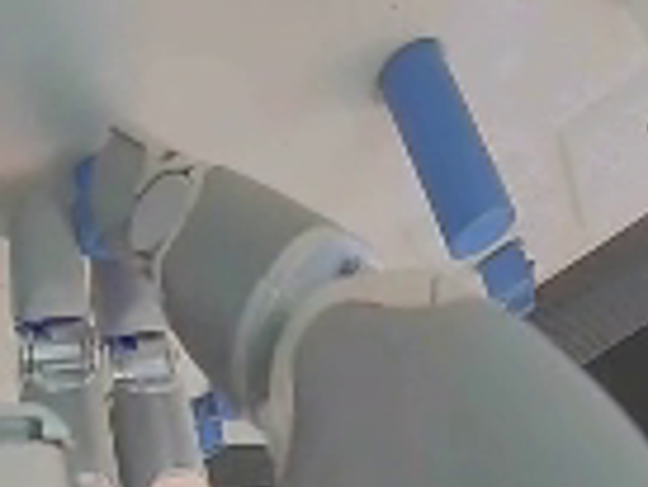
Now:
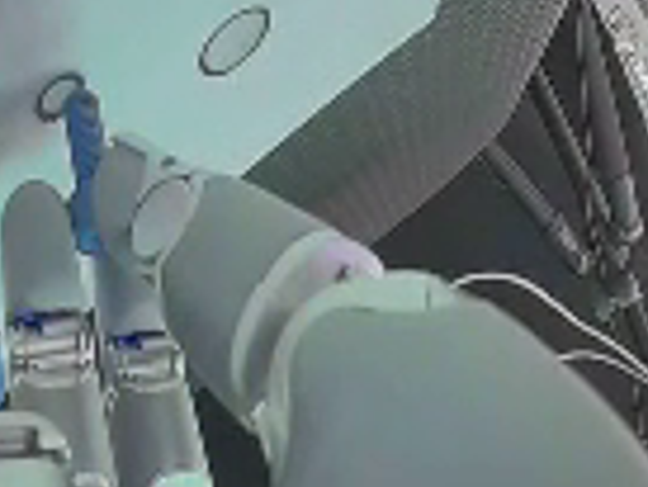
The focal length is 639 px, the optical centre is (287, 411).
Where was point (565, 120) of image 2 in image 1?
out of view
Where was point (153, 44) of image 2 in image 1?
out of view
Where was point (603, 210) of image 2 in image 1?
out of view
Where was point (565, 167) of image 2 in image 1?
out of view
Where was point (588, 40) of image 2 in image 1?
out of view
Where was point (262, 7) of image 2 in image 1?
out of view
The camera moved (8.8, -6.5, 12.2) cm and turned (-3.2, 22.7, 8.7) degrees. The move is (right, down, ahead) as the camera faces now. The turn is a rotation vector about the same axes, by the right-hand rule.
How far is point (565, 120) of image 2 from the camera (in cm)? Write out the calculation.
Match in image 1: out of view, so can't triangulate
Depth by eye ≈ 72.7 cm
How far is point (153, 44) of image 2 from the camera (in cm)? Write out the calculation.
Match in image 1: out of view, so can't triangulate
Depth by eye ≈ 14.2 cm
